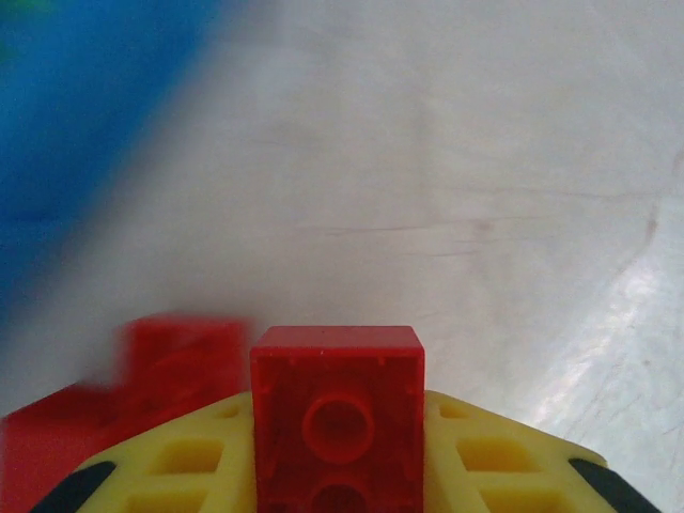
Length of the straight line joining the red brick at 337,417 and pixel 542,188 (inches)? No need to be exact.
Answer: Around 4 inches
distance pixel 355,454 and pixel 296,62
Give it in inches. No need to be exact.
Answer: Around 5 inches
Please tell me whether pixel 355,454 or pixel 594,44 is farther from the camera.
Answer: Pixel 594,44
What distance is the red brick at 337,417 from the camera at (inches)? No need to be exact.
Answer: Around 3 inches
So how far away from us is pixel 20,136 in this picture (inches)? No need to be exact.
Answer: Around 4 inches
